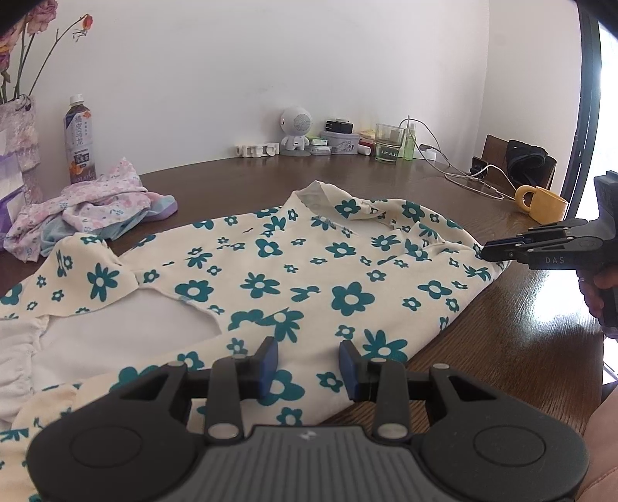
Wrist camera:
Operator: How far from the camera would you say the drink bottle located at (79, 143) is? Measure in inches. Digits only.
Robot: 14.7
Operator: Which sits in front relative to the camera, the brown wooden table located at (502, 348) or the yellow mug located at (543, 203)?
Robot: brown wooden table
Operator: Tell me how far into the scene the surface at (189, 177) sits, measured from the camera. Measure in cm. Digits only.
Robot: 49.8
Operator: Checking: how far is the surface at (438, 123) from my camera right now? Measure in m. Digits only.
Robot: 1.082
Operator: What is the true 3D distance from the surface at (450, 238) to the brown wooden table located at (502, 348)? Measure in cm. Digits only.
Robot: 15.8
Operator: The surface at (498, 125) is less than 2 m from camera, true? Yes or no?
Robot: Yes
